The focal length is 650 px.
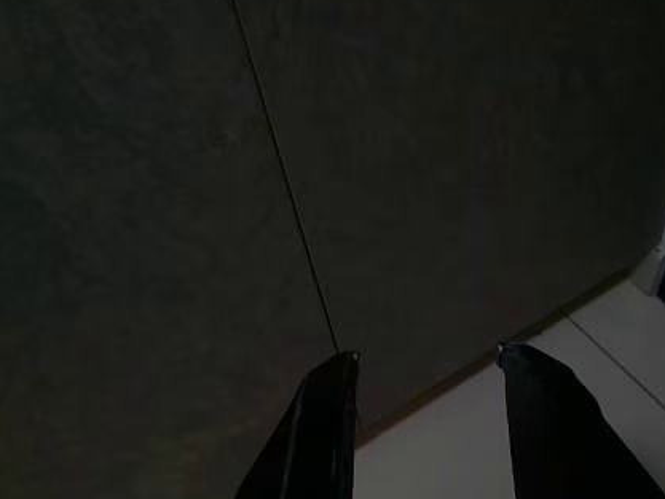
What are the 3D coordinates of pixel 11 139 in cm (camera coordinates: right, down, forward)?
(-19.0, -6.5, 40.0)

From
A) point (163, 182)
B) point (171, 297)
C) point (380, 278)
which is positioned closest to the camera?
point (163, 182)

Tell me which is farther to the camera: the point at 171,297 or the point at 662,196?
the point at 662,196

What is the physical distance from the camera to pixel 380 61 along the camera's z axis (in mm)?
496

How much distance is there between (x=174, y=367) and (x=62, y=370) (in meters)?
0.10

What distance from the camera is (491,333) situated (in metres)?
0.90

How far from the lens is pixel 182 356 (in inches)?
23.53

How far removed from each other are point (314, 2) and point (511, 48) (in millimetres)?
204

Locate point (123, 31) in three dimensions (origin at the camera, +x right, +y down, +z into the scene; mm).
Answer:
(-121, -128, 391)

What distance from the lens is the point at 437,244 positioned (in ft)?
2.26

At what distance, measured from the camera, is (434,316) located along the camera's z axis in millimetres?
782

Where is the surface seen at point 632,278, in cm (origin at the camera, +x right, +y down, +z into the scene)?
(51.0, 4.7, 106.0)

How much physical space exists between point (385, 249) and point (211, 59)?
283 millimetres

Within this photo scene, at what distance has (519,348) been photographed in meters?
0.11

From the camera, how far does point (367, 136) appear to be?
0.54 metres

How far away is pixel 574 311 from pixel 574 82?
52.4cm

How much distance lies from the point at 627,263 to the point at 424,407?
0.39 m

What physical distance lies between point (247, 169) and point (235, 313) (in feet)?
0.51

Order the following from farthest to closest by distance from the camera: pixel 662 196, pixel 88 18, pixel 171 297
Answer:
1. pixel 662 196
2. pixel 171 297
3. pixel 88 18

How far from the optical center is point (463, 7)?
0.50 metres

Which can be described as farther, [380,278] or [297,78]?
[380,278]

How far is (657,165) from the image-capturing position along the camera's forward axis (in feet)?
2.72

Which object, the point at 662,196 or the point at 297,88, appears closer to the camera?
the point at 297,88
